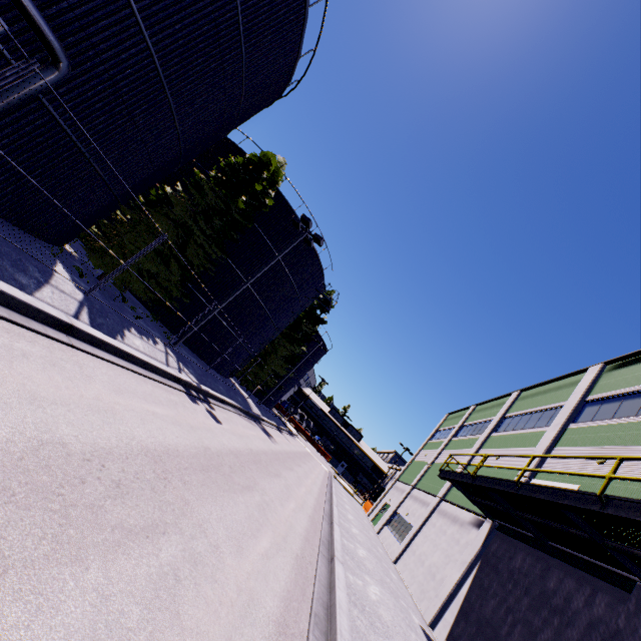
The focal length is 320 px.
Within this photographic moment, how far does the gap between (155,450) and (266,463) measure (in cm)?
842

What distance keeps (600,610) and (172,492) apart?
11.0m

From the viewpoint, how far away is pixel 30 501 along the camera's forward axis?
9.46ft

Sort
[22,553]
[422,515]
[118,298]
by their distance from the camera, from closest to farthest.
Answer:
[22,553] < [118,298] < [422,515]

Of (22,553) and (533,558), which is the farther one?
(533,558)

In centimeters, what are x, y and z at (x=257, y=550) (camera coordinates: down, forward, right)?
(427, 596, -116)

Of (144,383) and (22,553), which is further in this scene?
(144,383)

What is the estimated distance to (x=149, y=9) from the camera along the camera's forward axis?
817 centimetres

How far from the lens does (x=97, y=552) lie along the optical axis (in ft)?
9.96

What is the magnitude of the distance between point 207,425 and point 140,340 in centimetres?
465

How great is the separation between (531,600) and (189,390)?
1317 centimetres

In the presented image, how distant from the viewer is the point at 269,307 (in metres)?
25.6

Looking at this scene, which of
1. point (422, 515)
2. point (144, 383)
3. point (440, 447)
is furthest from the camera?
point (440, 447)

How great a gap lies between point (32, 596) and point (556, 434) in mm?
19219

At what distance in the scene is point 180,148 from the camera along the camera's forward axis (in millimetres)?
12719

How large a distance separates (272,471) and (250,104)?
15.6 m

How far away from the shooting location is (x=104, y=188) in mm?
11289

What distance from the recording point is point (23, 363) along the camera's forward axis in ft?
14.9

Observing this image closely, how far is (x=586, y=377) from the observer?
56.2 feet

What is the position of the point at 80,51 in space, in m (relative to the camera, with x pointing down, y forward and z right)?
(-6.50, 7.75, -5.80)

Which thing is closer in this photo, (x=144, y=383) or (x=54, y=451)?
(x=54, y=451)

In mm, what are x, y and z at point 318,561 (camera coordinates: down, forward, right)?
(6183, 8227, -39)

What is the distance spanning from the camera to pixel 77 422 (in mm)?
4469
